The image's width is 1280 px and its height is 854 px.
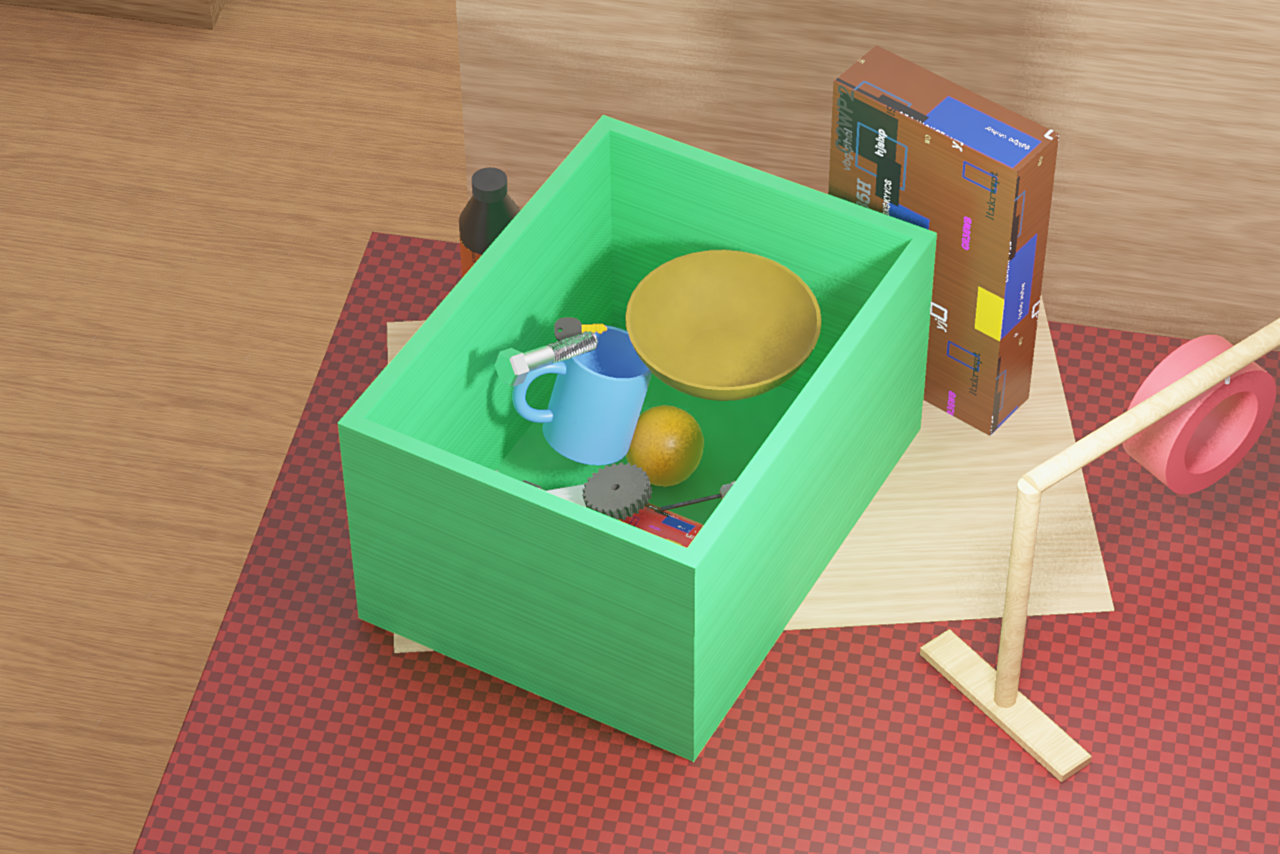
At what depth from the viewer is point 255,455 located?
364.3cm

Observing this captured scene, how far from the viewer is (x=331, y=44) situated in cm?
416.2

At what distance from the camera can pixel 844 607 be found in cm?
251.0

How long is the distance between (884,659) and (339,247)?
157.3cm

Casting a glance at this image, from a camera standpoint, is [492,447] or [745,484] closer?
[745,484]

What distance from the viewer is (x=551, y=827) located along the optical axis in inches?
92.99

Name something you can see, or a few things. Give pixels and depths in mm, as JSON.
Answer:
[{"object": "gear", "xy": [617, 491], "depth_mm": 2477}]

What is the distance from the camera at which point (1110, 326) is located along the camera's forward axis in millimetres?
3210

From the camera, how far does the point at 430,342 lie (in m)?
2.411

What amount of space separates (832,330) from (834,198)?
13.2cm

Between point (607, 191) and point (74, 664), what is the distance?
1093mm

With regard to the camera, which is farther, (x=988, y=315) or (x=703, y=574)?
(x=988, y=315)

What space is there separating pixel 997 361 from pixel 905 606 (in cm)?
22.1

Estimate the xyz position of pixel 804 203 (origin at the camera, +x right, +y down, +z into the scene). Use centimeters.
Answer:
(13.1, -17.7, 252.1)

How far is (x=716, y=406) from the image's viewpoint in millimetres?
2662

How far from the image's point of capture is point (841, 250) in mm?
2535

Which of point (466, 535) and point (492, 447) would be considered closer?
point (466, 535)

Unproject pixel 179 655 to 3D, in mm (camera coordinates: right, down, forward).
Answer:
(-498, 247, 3434)
